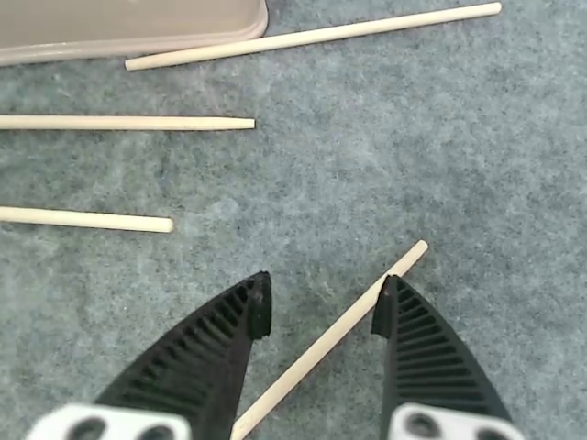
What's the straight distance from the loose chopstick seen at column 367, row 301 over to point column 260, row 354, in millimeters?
about 45 mm

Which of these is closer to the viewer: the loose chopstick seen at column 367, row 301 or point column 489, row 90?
the loose chopstick seen at column 367, row 301

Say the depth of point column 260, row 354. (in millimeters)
about 154 mm

